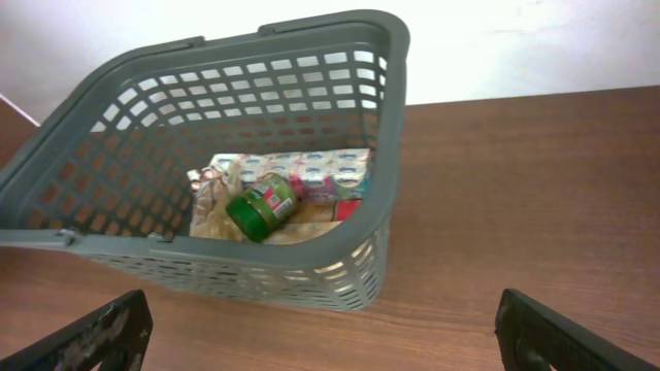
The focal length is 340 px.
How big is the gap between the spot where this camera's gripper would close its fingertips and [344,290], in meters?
0.234

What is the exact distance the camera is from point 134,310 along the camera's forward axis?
0.086 m

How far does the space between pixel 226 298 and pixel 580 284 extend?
0.480m

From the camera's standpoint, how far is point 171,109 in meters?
0.526

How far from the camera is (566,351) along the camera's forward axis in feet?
0.223

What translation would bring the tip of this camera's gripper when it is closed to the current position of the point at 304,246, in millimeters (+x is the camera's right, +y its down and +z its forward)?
(-14, 4, 113)

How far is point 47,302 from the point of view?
1.993 ft

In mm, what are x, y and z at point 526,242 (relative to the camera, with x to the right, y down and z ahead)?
(270, 79, 449)

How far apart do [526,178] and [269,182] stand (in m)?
0.384

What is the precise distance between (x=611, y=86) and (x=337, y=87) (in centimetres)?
47.4

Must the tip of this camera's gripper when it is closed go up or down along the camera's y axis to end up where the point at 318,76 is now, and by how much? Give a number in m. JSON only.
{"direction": "up", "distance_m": 0.175}

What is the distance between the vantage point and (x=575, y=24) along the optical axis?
488mm

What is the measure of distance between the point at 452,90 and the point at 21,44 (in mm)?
911

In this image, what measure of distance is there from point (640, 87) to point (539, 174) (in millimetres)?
248

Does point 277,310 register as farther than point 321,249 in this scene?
Yes

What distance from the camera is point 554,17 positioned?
48.5 centimetres

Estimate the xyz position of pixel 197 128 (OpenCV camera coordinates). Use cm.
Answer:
(-21.1, -9.2, 54.4)

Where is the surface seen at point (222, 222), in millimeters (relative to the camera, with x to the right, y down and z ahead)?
(-148, 53, 472)

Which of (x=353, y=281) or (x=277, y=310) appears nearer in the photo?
(x=353, y=281)

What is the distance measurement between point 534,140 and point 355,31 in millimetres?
364

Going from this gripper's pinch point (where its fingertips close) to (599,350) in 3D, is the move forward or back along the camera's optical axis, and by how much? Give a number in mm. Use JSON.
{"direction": "back", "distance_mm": 32}

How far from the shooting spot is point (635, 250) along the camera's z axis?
16.10 inches

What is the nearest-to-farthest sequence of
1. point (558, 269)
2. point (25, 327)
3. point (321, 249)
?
point (321, 249) < point (558, 269) < point (25, 327)

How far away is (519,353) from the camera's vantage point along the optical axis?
8.4 centimetres

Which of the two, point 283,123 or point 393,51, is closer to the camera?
point 393,51

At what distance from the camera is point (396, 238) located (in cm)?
50.3

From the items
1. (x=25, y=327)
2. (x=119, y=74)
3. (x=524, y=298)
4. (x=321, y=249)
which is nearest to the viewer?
(x=524, y=298)
